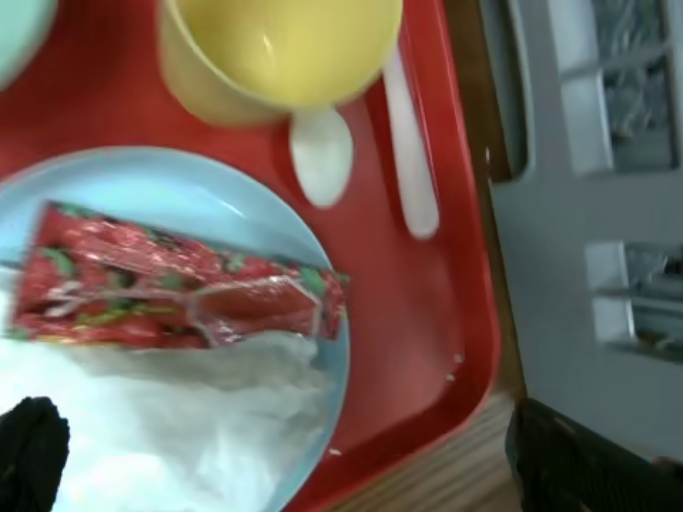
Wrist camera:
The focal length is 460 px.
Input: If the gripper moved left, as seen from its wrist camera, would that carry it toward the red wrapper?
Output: Yes.
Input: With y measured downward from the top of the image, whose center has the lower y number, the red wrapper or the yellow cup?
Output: The yellow cup.
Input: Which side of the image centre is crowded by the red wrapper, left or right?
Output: Left.
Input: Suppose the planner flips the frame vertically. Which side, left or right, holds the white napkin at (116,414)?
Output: Left.
